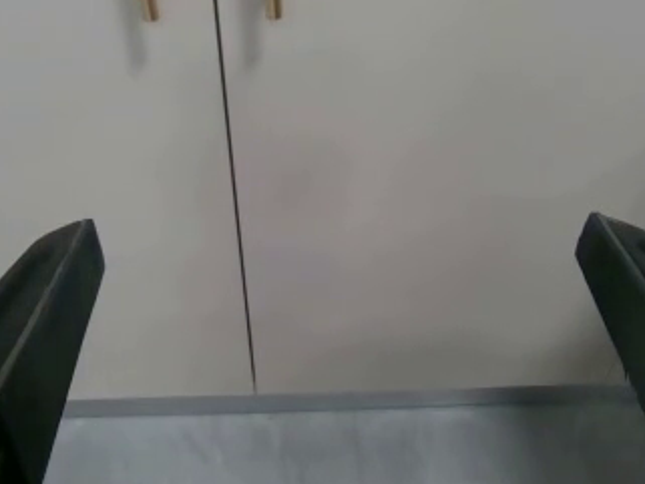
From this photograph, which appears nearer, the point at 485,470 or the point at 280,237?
the point at 280,237

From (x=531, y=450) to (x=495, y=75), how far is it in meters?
0.525

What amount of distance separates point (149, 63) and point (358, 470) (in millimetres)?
560

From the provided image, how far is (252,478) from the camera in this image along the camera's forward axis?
799 millimetres

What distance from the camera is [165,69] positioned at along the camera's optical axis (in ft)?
1.593

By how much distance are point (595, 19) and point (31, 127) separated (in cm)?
43.2

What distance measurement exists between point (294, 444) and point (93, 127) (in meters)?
0.503

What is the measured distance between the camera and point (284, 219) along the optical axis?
590mm

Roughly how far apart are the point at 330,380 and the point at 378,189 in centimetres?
27.6

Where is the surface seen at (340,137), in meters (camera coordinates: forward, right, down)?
(0.536, 0.014, -0.084)

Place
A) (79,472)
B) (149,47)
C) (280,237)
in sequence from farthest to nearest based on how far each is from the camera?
1. (79,472)
2. (280,237)
3. (149,47)

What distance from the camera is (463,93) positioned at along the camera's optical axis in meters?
0.516

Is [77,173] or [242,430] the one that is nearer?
[77,173]

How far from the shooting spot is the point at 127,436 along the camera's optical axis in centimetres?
84.2

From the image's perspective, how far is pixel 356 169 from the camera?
0.559m

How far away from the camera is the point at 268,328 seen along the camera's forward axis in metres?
0.685

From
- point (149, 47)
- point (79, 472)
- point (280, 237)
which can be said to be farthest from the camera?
point (79, 472)

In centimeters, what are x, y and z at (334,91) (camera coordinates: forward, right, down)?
(50.8, 0.8, -11.5)

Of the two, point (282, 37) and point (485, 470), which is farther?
point (485, 470)

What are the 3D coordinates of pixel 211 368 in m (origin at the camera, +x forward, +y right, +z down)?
(0.724, -0.125, 0.142)

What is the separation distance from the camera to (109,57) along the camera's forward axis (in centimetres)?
47.6

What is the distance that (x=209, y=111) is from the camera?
1.683 feet

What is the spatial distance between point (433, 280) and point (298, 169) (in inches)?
7.52
